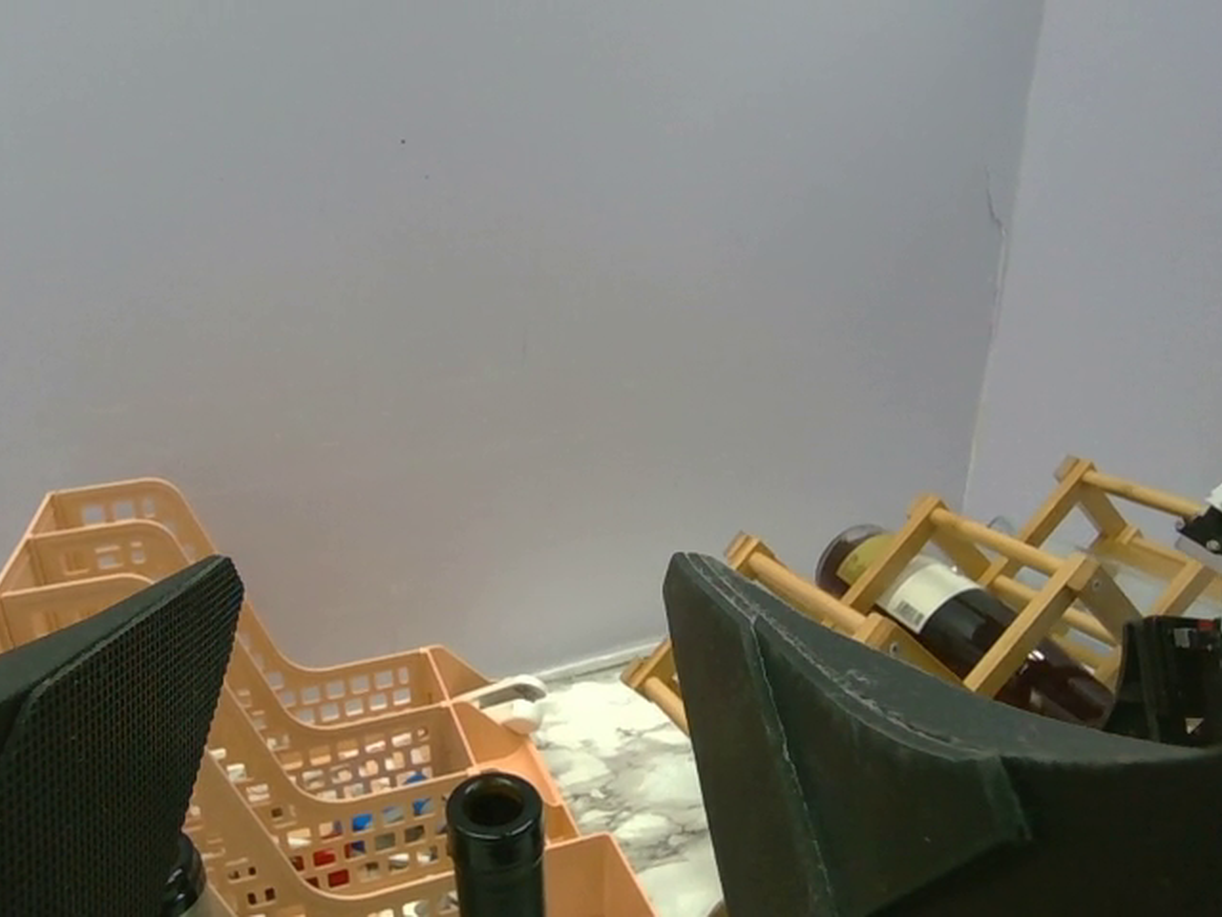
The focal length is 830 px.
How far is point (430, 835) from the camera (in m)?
0.565
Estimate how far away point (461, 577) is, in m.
0.760
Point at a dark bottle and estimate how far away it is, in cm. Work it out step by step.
Position in the image: (497, 807)
Edge pixels: (449, 844), (543, 844)
Span in pixels = 543 − 449 = 94 px
Physical span ≈ 2.8 cm
Distance = focal length × physical span / span in pixels = 830 × 2.8 / 94 = 24.7 cm
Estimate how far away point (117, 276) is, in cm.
58.4
